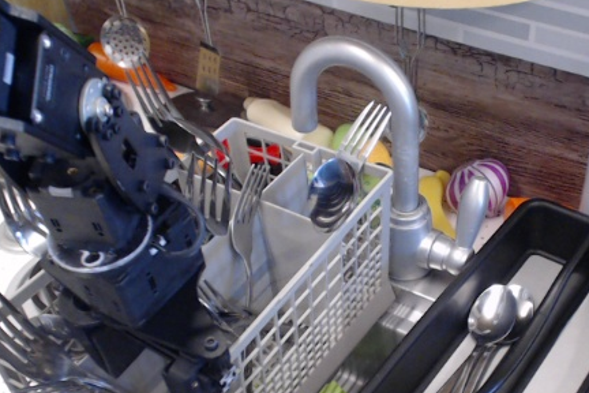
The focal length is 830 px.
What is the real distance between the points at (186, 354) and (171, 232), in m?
0.053
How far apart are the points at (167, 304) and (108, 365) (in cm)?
7.2
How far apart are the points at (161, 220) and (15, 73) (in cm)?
10.2
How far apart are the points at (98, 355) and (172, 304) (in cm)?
6.6
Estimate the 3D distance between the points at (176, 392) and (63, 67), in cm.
16.3
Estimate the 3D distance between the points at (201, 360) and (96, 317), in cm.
6.4
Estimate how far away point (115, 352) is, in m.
0.410
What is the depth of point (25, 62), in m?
0.240
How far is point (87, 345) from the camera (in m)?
0.393
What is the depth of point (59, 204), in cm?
30.0
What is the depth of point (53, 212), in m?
0.305
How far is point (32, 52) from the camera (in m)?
0.240
